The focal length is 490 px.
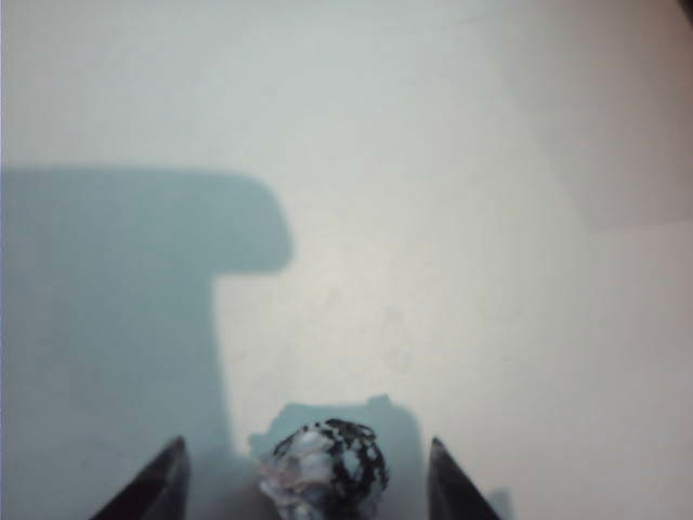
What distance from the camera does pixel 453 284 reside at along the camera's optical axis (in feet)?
0.45

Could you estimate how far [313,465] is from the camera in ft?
0.35

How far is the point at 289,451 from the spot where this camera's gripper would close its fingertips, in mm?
19

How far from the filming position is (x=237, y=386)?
0.13 m

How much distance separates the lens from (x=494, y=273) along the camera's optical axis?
14.0cm

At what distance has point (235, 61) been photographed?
0.13 meters

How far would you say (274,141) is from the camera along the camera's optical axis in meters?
0.13

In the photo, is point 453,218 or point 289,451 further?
point 453,218

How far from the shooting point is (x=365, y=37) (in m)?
0.14

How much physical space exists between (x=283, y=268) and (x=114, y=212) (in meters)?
0.04

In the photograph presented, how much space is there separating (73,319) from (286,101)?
3.03 inches

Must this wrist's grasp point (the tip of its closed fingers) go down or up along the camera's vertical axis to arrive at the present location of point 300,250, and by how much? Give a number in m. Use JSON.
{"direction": "up", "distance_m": 0.041}

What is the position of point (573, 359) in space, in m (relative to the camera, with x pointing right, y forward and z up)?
(0.063, 0.142, -0.028)

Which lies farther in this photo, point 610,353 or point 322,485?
point 610,353

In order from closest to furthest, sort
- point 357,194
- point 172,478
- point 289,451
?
point 172,478 < point 289,451 < point 357,194

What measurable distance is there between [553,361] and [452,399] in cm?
3.2

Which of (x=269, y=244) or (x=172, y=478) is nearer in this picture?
(x=172, y=478)

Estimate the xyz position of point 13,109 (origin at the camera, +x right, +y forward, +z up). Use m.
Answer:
(-0.084, 0.120, 0.037)

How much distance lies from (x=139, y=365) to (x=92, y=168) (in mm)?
50

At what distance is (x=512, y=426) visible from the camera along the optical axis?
0.454 feet

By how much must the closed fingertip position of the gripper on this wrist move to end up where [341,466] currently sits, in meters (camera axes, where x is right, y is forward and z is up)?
(0.006, 0.012, -0.006)

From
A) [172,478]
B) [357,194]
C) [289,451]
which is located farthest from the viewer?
[357,194]

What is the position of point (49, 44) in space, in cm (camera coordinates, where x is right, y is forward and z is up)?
(-7.6, 12.3, 5.4)

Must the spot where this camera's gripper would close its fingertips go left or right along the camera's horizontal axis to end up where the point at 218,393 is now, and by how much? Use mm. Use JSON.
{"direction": "left", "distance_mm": 26}

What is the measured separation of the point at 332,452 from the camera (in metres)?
0.11

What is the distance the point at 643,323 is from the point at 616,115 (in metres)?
0.06

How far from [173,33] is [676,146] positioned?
149mm
